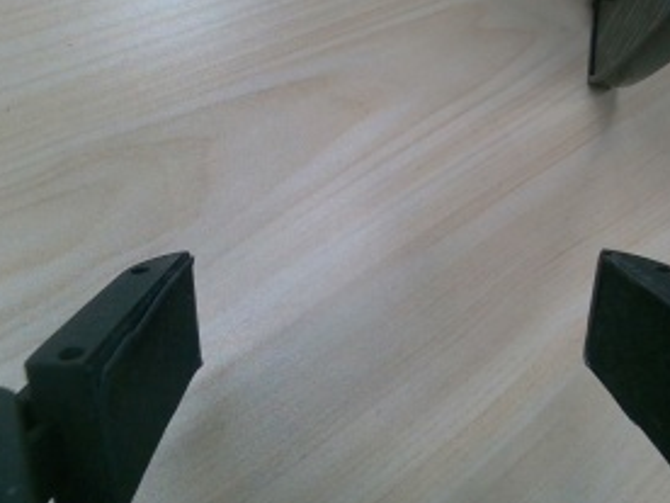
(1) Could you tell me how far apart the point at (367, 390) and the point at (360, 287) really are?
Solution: Roughly 2.8 cm.
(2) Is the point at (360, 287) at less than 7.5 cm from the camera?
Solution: No
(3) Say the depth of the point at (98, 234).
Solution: The point at (98, 234) sits about 14.2 cm away.
